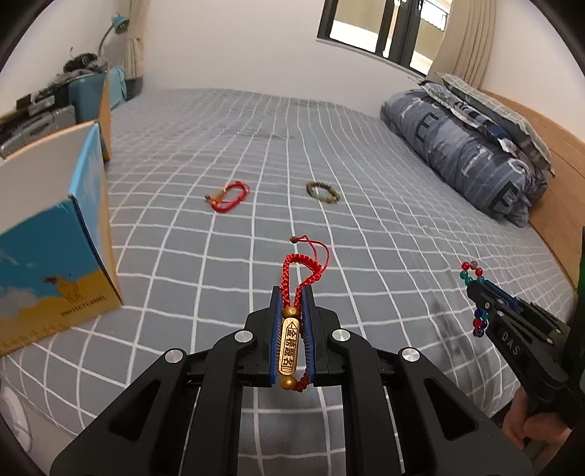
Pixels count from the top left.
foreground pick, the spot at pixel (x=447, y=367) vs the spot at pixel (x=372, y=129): The spot at pixel (x=447, y=367).
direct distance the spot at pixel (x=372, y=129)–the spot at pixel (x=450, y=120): 39 centimetres.
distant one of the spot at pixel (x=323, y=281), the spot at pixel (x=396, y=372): The spot at pixel (x=323, y=281).
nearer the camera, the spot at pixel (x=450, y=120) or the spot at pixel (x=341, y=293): The spot at pixel (x=341, y=293).
